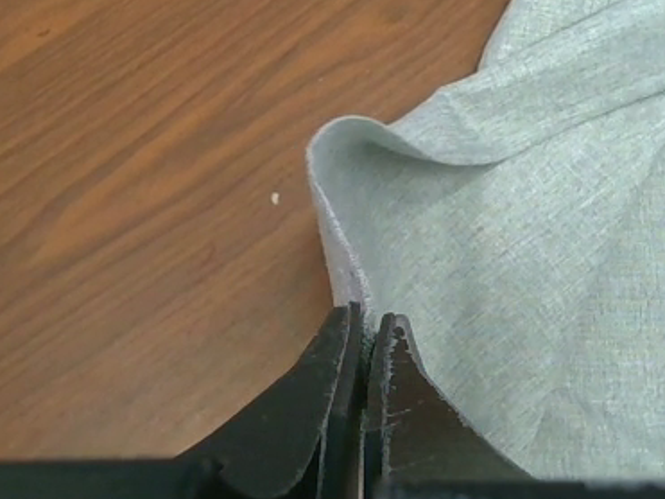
The image puts the spot at (45, 367) at a depth of 35.0 centimeters.
Looking through the camera, the spot at (284, 227) is about 35.9 centimeters away.
The spot at (142, 429) lies at roughly 34.3 centimeters from the camera.
